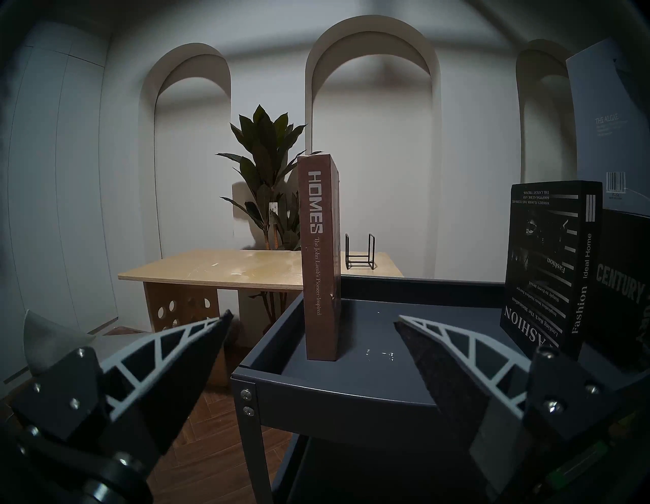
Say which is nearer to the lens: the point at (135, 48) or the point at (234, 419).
The point at (234, 419) is the nearer one.
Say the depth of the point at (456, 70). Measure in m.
Roughly 1.25 m from the viewpoint.
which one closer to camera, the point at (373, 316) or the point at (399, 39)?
Should be the point at (373, 316).
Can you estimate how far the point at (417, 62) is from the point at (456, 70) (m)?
Somewhere around 0.30 m.
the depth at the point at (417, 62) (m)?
Its depth is about 1.43 m.
